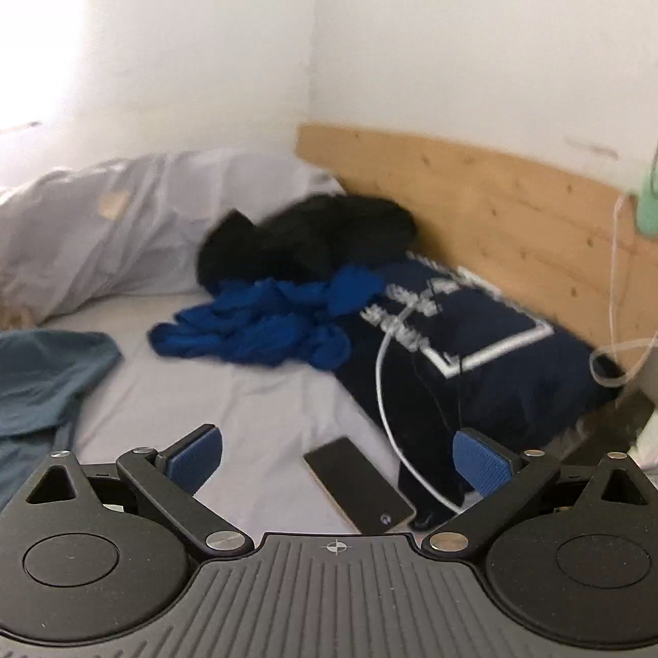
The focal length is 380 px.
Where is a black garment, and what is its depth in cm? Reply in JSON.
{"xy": [312, 238], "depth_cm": 76.9}
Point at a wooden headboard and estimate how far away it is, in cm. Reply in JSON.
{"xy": [494, 188], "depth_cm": 69.3}
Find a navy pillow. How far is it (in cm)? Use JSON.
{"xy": [484, 365], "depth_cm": 44.3}
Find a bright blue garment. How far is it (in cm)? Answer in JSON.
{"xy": [272, 324], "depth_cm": 67.5}
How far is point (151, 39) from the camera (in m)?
0.927
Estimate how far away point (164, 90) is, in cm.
106.6
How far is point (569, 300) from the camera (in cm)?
59.7
